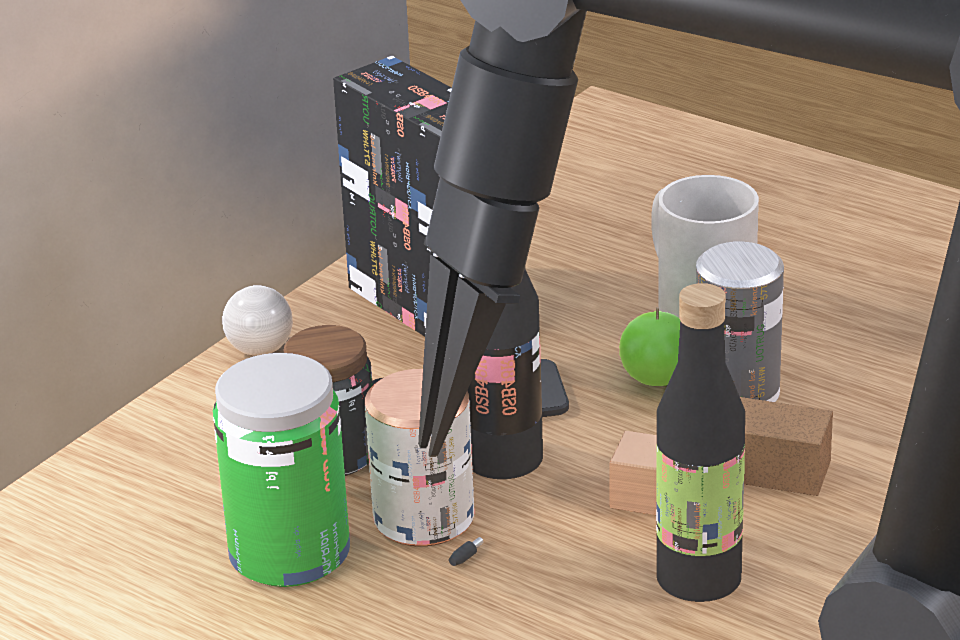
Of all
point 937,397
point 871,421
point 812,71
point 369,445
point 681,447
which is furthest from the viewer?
point 812,71

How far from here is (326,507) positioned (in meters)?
1.736

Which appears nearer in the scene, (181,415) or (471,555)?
(471,555)

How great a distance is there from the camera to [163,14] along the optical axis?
2.228m

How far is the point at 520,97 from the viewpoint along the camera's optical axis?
4.770ft

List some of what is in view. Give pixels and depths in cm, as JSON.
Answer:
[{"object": "jar", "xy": [281, 469], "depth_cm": 170.2}, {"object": "plug", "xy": [465, 552], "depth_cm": 177.4}]

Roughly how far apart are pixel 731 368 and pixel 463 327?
0.433m

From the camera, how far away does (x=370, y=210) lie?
2033 mm

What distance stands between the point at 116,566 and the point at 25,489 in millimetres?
128

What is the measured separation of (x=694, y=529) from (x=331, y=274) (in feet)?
1.776

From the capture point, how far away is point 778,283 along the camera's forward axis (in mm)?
1873

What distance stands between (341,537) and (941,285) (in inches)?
24.14

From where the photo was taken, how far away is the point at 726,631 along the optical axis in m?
1.702

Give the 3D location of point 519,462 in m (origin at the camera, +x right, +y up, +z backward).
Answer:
(0.029, -0.106, -1.859)

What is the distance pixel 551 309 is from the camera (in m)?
2.067

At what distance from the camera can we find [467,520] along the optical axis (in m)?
1.803

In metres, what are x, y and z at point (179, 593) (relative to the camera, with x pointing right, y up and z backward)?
(-0.212, -0.193, -1.760)

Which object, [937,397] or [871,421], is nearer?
[937,397]
